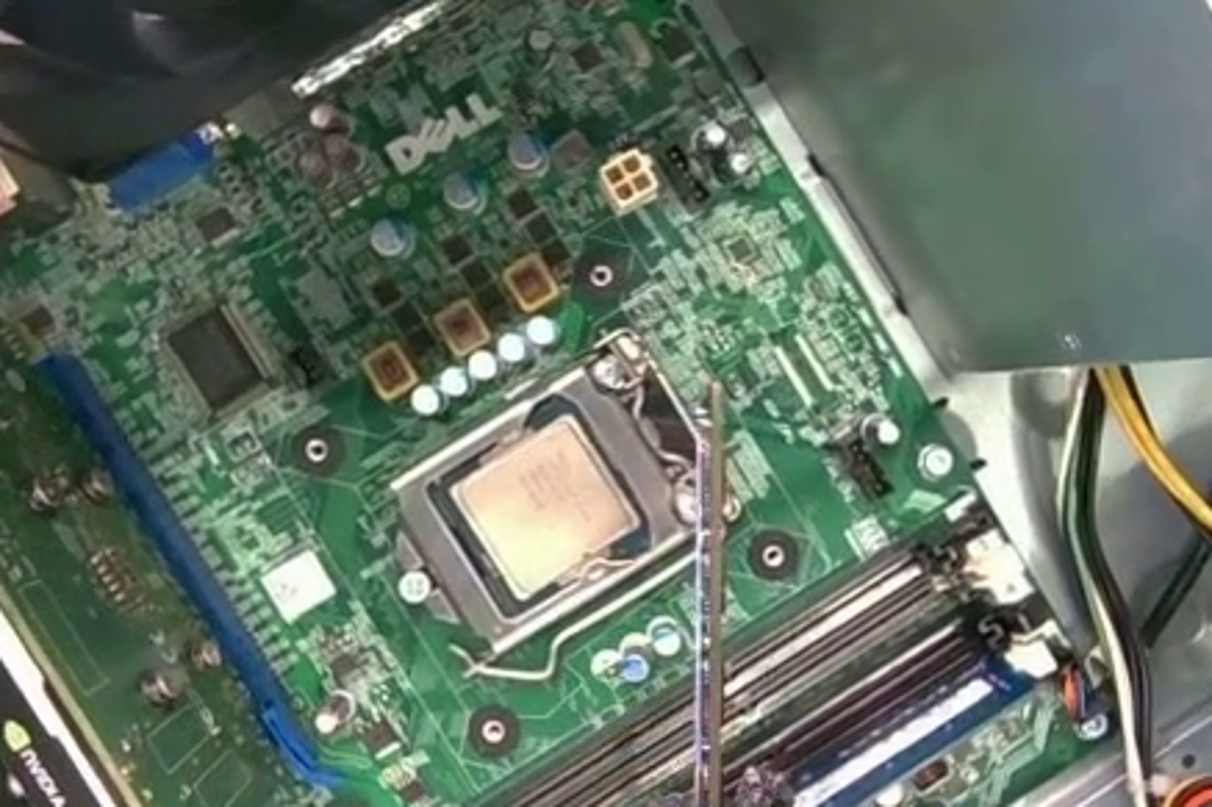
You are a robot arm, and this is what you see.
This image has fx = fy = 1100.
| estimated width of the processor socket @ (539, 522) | 6.8 centimetres. |
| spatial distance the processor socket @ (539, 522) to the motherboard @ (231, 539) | 7.0 centimetres. |
